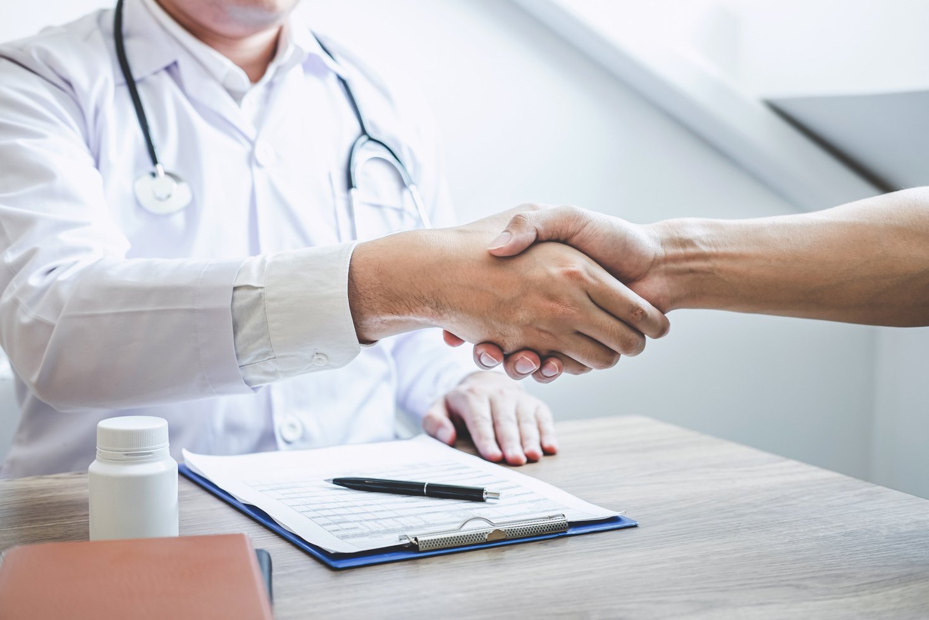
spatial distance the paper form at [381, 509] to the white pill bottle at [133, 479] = 198 mm
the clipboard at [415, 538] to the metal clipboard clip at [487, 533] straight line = 52 mm
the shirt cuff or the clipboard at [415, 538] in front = The clipboard
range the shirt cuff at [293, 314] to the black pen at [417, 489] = 173 mm
